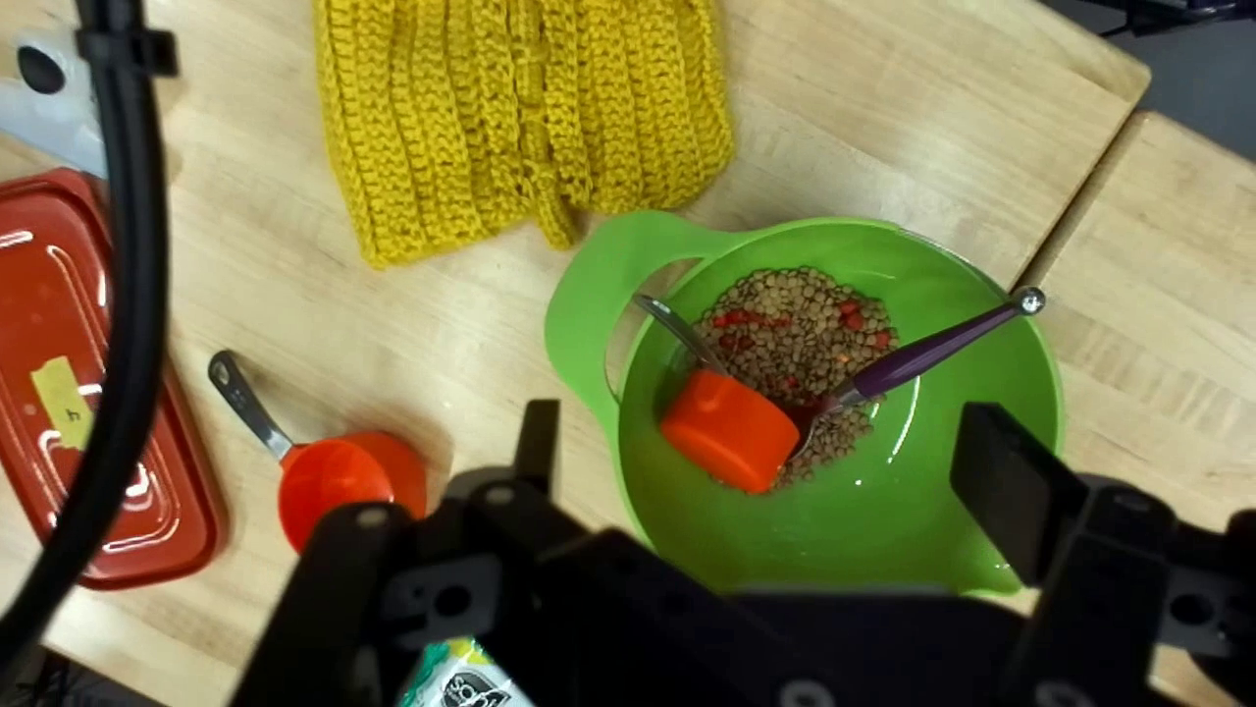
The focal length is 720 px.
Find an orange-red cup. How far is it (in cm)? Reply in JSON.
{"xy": [731, 431], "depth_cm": 32.4}
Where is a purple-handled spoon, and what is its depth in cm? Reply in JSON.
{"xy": [914, 357], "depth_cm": 31.1}
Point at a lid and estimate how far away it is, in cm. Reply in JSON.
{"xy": [45, 304], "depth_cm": 40.0}
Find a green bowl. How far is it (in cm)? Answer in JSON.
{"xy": [863, 529], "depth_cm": 37.4}
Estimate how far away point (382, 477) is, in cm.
38.5
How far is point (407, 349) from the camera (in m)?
0.404
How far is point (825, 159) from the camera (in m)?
0.366
